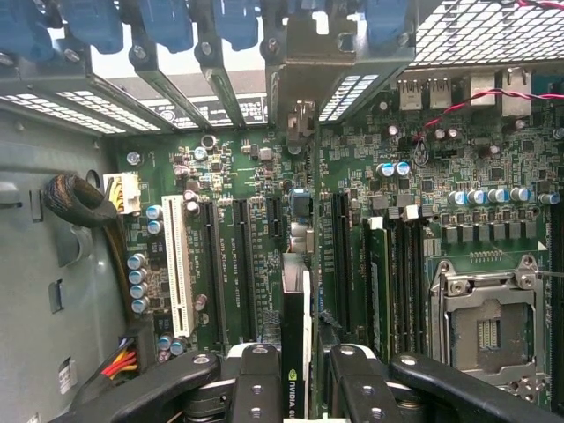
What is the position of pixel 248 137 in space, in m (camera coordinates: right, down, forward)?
(-0.021, -0.048, 0.216)

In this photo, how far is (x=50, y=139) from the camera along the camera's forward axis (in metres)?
0.162

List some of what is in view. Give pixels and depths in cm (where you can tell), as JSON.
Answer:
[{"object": "motherboard", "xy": [424, 167], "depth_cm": 21.9}, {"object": "gpu", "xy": [295, 316]}]

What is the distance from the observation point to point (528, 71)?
0.617 ft

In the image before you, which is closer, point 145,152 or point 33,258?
point 33,258

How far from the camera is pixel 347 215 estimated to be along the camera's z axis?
0.708ft

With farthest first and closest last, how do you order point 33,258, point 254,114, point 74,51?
point 254,114 > point 33,258 > point 74,51

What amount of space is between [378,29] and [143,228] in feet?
0.574

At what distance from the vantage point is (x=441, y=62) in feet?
0.572

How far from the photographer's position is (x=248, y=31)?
0.098 meters

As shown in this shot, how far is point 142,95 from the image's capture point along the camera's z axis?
13.5 centimetres

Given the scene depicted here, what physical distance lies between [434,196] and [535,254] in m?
0.079

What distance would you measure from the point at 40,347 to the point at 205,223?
0.103 meters

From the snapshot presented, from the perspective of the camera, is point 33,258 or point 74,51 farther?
point 33,258

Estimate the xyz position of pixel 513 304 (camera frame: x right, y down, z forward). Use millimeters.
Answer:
(153, 59, 226)

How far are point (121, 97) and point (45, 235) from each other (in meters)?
0.074

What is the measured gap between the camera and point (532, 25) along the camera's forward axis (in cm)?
13.6

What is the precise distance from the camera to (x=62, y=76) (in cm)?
10.6
